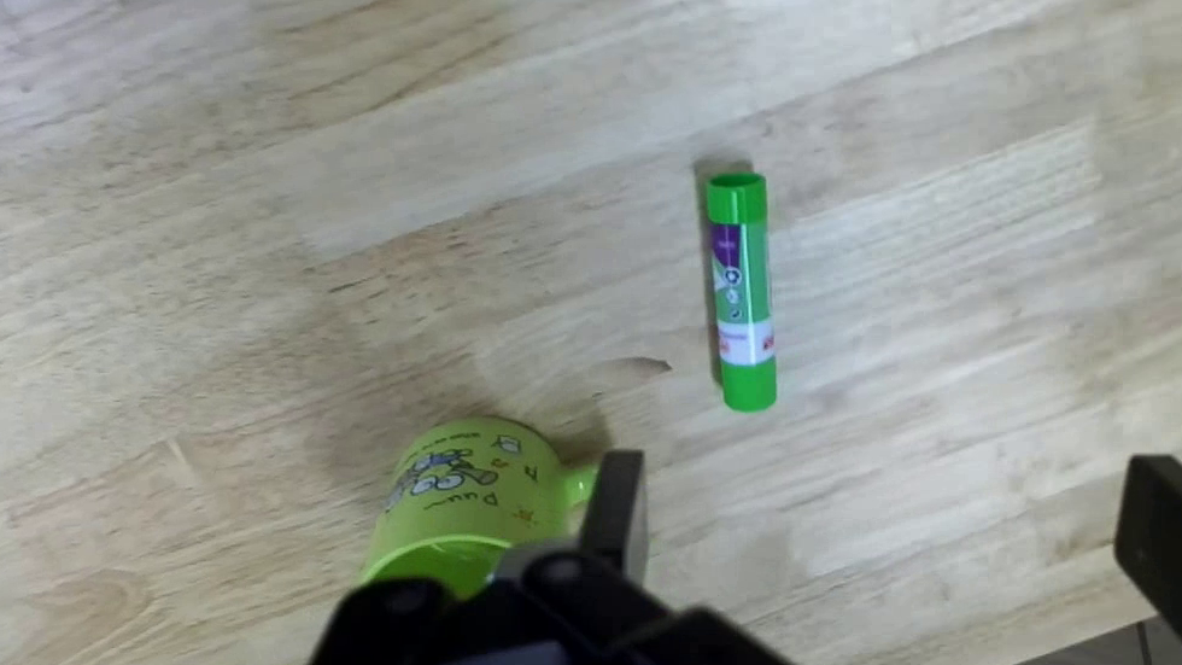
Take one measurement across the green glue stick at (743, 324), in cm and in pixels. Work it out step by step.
Actual span ~ 10.7 cm
Endpoints: (735, 174), (748, 411)
Span in the image = sqrt((748 - 735)**2 + (411 - 174)**2) = 237 px
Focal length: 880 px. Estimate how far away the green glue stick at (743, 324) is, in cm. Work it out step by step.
Depth = focal length * actual span / span in the image = 880 * 10.7 / 237 = 39.7 cm
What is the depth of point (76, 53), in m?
0.329
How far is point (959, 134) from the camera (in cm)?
39.1
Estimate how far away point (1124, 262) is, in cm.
43.3
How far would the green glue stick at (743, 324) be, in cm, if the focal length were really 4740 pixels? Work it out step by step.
Depth = focal length * actual span / span in the image = 4740 * 10.7 / 237 = 214.0 cm
